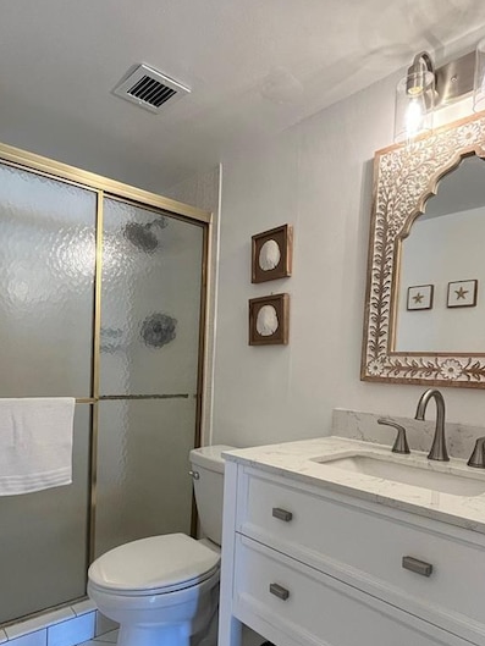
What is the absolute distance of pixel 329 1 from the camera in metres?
1.35

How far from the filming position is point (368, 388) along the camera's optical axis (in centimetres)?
153

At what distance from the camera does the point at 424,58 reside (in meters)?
1.46

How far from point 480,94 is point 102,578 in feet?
6.05

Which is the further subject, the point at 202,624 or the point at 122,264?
the point at 122,264

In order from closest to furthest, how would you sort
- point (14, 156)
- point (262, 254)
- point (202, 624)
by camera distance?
point (202, 624), point (14, 156), point (262, 254)

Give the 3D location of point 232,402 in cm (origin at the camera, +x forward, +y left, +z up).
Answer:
(201, 5, -40)

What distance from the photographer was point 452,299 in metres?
1.39

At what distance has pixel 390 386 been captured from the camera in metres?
1.47

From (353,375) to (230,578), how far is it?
828 millimetres

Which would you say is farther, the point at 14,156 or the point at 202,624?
the point at 14,156

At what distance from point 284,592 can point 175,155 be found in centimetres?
196

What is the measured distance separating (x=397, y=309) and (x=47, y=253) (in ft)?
4.41

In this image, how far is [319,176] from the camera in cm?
180

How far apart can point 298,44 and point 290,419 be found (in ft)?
4.23

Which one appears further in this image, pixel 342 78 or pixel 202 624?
pixel 342 78

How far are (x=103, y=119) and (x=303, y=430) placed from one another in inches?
60.4

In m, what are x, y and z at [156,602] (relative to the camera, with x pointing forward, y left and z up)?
(1.20, 0.27, -0.91)

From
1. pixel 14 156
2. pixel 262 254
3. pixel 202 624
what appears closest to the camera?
pixel 202 624

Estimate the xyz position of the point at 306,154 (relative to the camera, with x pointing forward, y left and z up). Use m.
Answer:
(1.86, -0.24, 0.65)

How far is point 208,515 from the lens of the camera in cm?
165

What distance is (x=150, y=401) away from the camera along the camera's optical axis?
1.99m

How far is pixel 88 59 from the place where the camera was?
1514 millimetres
